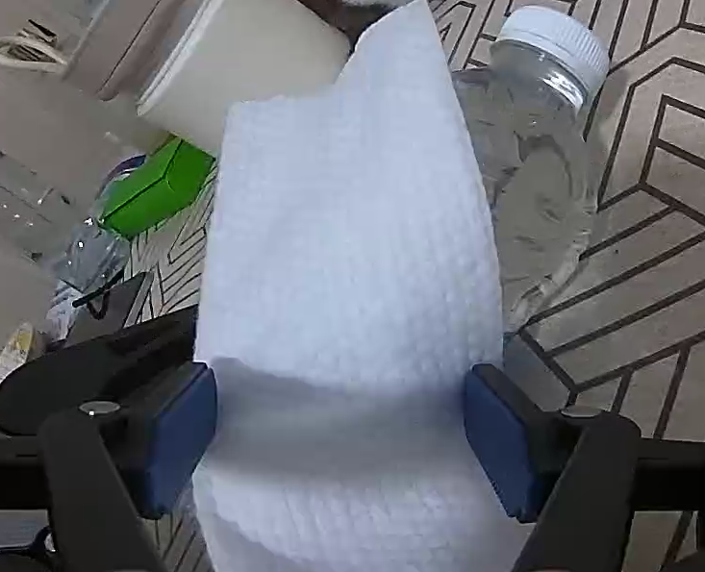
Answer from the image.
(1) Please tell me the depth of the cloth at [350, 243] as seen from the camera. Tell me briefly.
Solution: 14.4 centimeters.
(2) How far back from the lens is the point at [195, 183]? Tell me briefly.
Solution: It's roughly 52.6 centimeters from the lens.
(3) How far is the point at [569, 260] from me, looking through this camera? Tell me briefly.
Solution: Roughly 19.0 centimeters.
